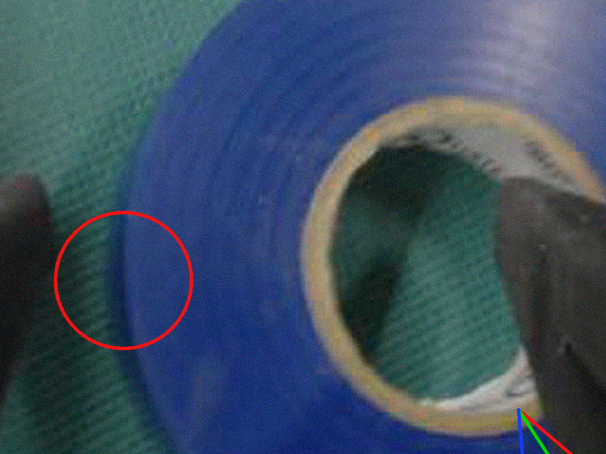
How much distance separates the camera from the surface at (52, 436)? It's about 16.8 centimetres away.
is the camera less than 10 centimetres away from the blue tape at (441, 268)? nope
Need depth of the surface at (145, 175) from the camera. I'd estimate 15.3 centimetres.
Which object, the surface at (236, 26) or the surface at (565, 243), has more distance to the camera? The surface at (236, 26).
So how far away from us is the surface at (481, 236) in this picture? It's roughly 18.2 centimetres from the lens.
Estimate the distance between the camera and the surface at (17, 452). Roughly 16.7 centimetres from the viewpoint.
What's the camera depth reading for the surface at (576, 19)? Estimated at 16.7 centimetres.
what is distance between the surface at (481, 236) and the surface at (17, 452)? 6.0 centimetres
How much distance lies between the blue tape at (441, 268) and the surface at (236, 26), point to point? Approximately 4.2 centimetres.
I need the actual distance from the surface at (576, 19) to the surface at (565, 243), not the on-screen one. My estimate is 4.4 centimetres.
